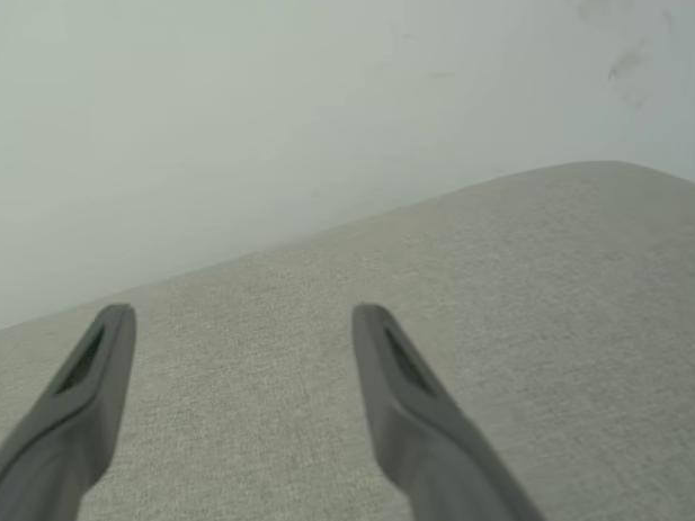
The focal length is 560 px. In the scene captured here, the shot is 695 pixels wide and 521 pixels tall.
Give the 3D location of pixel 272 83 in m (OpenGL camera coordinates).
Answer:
(-0.081, 0.189, -0.593)

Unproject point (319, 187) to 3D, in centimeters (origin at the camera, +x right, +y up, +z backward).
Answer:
(-3.4, 8.4, -64.7)

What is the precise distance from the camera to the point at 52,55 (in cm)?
53.6

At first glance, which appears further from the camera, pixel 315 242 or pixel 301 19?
pixel 301 19

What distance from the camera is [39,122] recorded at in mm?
556

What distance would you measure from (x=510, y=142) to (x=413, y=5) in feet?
0.621

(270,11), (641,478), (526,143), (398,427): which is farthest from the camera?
(526,143)

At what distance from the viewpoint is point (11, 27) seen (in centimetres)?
51.8

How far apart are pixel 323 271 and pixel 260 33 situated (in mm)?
297

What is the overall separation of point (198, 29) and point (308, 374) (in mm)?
412

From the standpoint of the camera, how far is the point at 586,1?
2.069 ft

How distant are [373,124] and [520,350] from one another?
0.390 metres

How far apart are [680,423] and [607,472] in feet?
0.134

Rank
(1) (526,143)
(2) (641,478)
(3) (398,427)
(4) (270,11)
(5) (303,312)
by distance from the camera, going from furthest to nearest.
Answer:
1. (1) (526,143)
2. (4) (270,11)
3. (5) (303,312)
4. (2) (641,478)
5. (3) (398,427)

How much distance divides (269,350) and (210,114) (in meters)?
0.349

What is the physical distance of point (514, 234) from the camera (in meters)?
0.408

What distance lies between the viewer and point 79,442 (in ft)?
0.242

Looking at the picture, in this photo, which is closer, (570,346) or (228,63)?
(570,346)

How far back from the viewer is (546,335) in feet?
1.011

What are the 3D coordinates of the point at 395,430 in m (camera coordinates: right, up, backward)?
(0.007, -0.025, -0.082)

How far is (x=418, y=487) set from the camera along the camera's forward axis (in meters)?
0.078

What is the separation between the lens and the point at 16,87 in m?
0.538

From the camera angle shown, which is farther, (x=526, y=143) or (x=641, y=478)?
(x=526, y=143)
